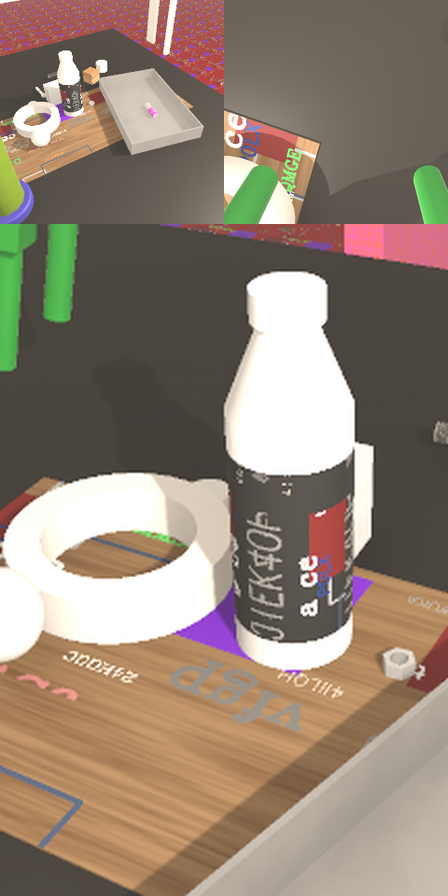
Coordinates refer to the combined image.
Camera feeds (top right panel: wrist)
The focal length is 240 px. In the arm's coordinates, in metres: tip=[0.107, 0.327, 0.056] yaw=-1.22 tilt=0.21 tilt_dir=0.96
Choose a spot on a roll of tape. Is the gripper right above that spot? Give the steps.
Roll of tape: at (235, 177)
Where the gripper would land: (362, 131)
Offset right in the image ~ -0.095 m
Offset up in the image ~ -0.031 m
Image right, in the arm's axes = (cos(yaw), sin(yaw)) = (cos(-1.22), sin(-1.22)) = (0.344, -0.939)
Image up, in the arm's axes = (-sin(yaw), cos(yaw)) = (0.939, 0.344)
Move = offset right * image right + offset up * image up = -0.095 * (0.344, -0.939) + (-0.031) * (0.939, 0.344) = (-0.062, 0.079) m
New position = tip + move = (0.107, 0.327) + (-0.062, 0.079) = (0.045, 0.406) m
Distance to move = sqrt((-0.062)**2 + 0.079**2) = 0.100 m
Lined up (within 0.02 m)? 0.100 >= 0.02, so no
